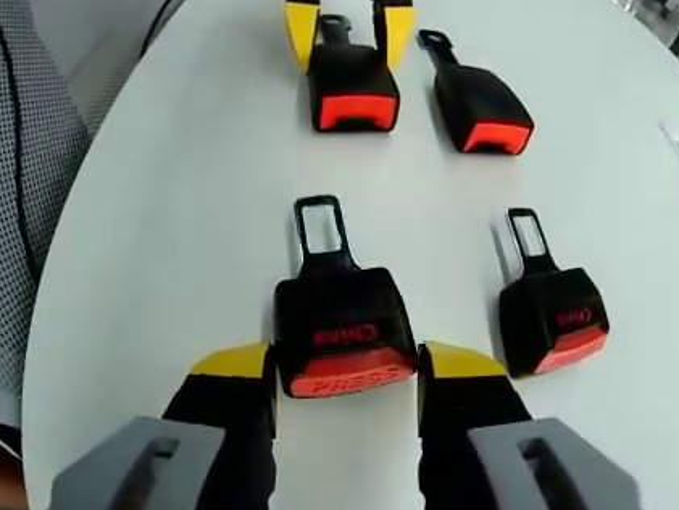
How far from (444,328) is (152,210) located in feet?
0.513

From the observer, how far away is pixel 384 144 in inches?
7.79

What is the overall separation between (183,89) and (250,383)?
0.698ft

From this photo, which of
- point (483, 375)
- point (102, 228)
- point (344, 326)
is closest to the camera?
point (483, 375)

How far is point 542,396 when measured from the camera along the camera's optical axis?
137mm

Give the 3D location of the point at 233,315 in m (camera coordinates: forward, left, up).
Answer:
(0.143, 0.046, -0.027)

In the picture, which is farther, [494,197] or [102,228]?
[494,197]

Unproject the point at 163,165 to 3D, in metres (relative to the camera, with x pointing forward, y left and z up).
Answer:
(0.174, 0.102, 0.049)

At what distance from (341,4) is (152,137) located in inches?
9.67

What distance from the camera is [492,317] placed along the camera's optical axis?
154 mm

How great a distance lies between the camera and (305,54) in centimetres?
19.0

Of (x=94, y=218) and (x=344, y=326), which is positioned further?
(x=94, y=218)

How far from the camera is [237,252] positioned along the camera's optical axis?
156 mm

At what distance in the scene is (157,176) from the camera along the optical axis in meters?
0.170

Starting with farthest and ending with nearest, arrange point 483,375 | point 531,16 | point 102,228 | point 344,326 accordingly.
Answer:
point 531,16
point 102,228
point 344,326
point 483,375

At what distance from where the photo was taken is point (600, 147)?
0.765 ft

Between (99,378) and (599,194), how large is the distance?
13.02 inches

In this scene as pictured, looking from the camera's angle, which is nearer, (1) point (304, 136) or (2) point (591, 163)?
(1) point (304, 136)

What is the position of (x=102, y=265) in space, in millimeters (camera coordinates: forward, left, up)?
(143, 118, -10)

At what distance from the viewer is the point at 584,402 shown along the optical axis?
134 millimetres

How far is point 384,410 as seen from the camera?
0.131m

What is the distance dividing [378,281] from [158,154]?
5.79 inches

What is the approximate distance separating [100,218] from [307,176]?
119mm
